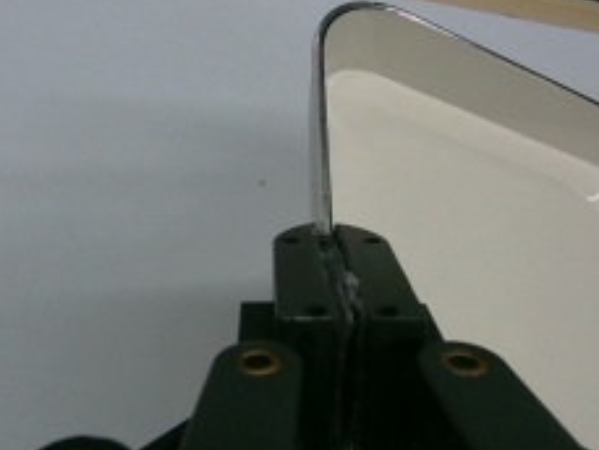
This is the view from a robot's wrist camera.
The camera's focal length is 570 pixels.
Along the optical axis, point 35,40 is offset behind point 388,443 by 17 cm.
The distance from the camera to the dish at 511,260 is 18 cm.
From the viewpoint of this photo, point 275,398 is 6 cm away.
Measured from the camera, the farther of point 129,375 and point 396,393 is point 129,375.
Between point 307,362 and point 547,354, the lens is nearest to point 307,362.
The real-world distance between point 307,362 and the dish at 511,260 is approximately 12 cm.
